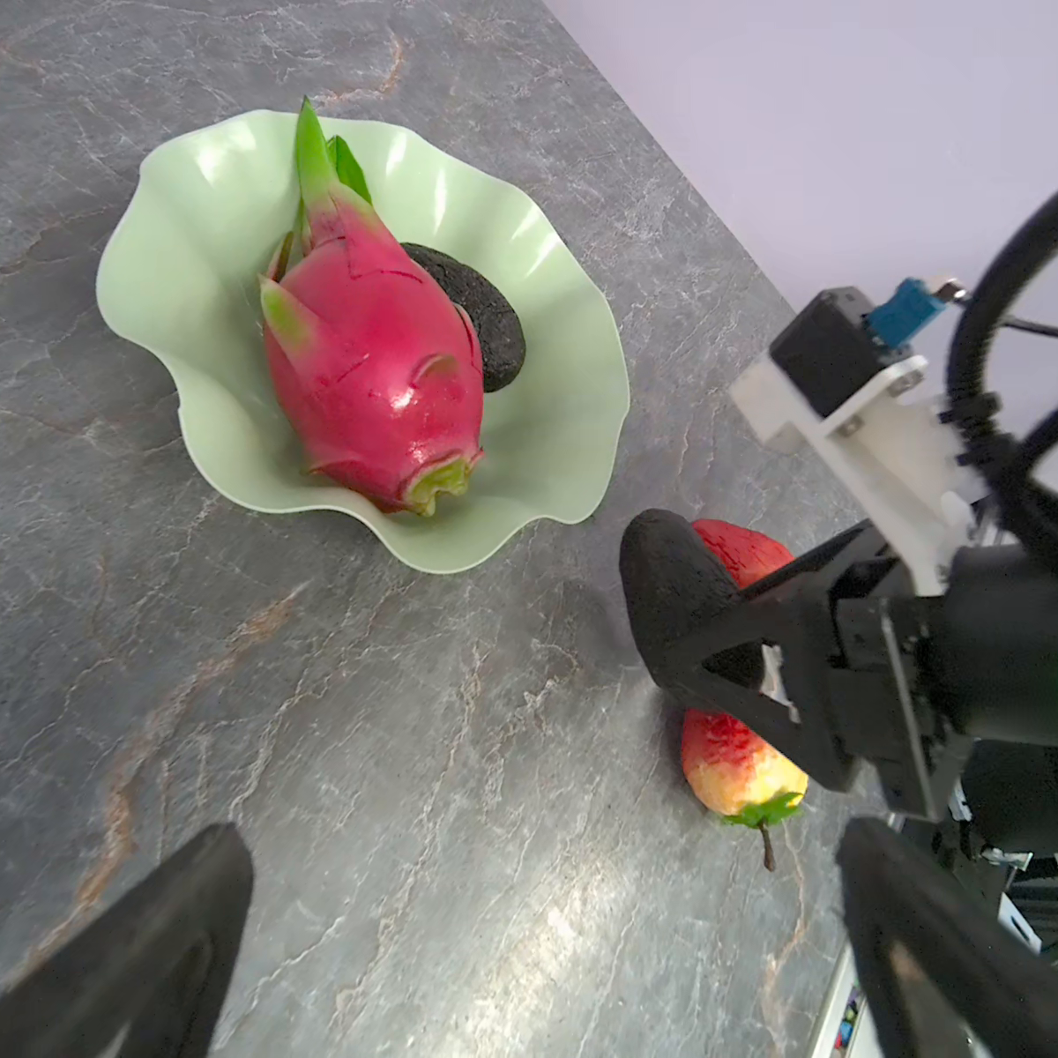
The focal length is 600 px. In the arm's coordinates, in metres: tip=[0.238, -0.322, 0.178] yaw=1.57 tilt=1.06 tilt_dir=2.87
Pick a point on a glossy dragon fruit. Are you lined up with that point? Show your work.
Glossy dragon fruit: at (371, 343)
Where the gripper would land, going straight down: (334, 885)
Gap right in the picture ≈ -0.027 m, after correcting for the viewing angle (in raw pixels, the point is right of the landing spot)
Gap up in the picture ≈ 0.158 m
Picture right, in the arm's axes = (cos(yaw), sin(yaw)) = (cos(1.57), sin(1.57)) = (0.001, 1.000)
Picture up, in the arm's axes = (-sin(yaw), cos(yaw)) = (-1.000, 0.001)
Move = gap right × picture right + gap up × picture up = -0.027 × (0.001, 1.000) + 0.158 × (-1.000, 0.001) = (-0.158, -0.027) m
Target = tip + move = (0.238, -0.322) + (-0.158, -0.027) = (0.080, -0.349) m
Length of the move = √((-0.158)² + (-0.027)²) = 0.160 m
Lined up (within 0.02 m)? 0.160 ≥ 0.02, so no
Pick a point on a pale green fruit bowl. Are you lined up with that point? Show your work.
Pale green fruit bowl: at (212, 207)
Where the gripper would land, going straight down: (334, 885)
Gap right in the picture ≈ -0.097 m
Gap up in the picture ≈ 0.235 m
Picture right, in the arm's axes = (cos(yaw), sin(yaw)) = (cos(1.57), sin(1.57)) = (0.001, 1.000)
Picture up, in the arm's axes = (-sin(yaw), cos(yaw)) = (-1.000, 0.001)
Move = gap right × picture right + gap up × picture up = -0.097 × (0.001, 1.000) + 0.235 × (-1.000, 0.001) = (-0.235, -0.097) m
Target = tip + move = (0.238, -0.322) + (-0.235, -0.097) = (0.003, -0.419) m
Length of the move = √((-0.235)² + (-0.097)²) = 0.254 m
Lined up (within 0.02 m)? 0.254 ≥ 0.02, so no
